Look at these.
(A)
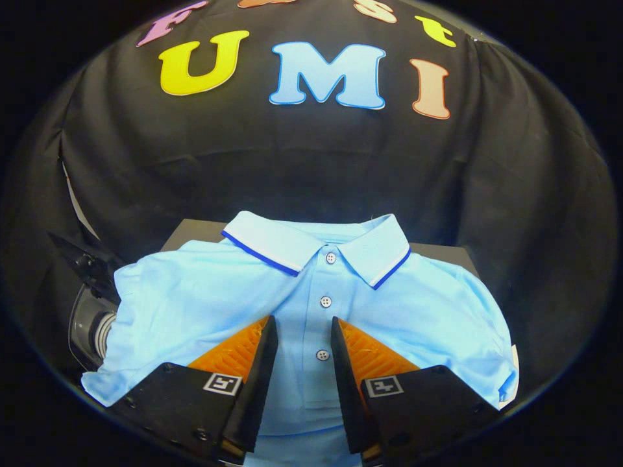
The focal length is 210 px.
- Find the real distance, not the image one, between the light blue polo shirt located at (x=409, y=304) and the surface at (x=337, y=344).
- 8.4 cm
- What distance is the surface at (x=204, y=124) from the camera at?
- 55.9 cm
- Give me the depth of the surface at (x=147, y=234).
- 71.4 cm
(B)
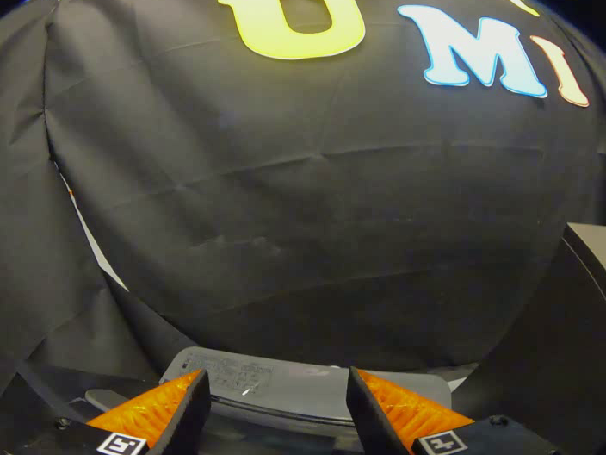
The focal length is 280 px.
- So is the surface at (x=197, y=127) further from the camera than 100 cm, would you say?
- no
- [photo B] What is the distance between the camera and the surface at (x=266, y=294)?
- 58.2 cm
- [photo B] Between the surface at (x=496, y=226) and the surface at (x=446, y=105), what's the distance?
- 29.0 cm
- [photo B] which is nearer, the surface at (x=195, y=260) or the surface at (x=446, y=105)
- the surface at (x=446, y=105)
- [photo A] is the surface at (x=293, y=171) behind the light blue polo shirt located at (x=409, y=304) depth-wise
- yes
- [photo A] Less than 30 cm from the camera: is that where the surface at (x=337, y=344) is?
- yes
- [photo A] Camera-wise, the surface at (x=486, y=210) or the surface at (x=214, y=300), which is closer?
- the surface at (x=214, y=300)
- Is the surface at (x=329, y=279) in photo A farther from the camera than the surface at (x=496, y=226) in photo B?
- no
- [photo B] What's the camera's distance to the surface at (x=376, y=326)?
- 61.3 cm
